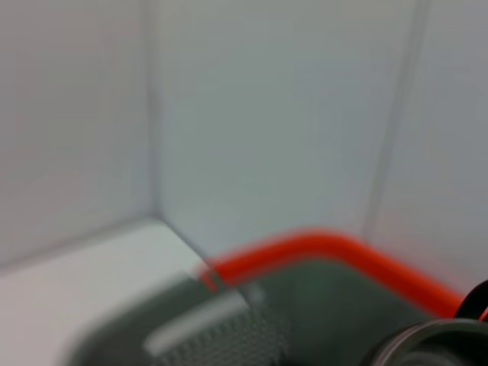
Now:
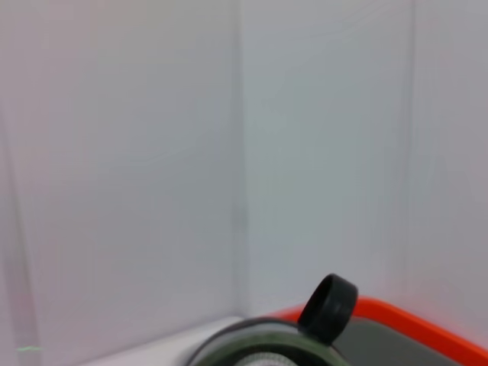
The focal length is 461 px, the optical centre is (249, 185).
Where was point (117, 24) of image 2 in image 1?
out of view
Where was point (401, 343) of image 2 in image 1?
[362, 288]
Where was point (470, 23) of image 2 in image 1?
out of view
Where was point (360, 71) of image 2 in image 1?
out of view
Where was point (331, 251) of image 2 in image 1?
[266, 153]
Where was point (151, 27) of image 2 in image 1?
out of view
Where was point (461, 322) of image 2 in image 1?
[443, 262]
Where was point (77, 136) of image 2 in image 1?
out of view
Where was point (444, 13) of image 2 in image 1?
out of view
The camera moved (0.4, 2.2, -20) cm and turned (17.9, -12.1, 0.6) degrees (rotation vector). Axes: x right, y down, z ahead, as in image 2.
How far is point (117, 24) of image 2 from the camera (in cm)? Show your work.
Same point in image 1: out of view, so can't triangulate
Depth by eye: about 47.5 cm
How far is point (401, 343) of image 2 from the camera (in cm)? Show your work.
Same point in image 1: (362, 288)
Lens distortion: small
With the camera's turn undone = (362, 288) rotated by (-17.9, 12.1, -0.6) degrees = (500, 473)
Parallax in y = 473 - 343 = 130 px
Pixels from centre = 473 - 185 = 288 px
Depth = (focal length * move down - pixels from centre * move ahead) / parallax = (461 * 2.2 - 288 * (-20)) / 130 = (1014.2 - (-5760)) / 130 = 6774.2 / 130 = 52.1 cm
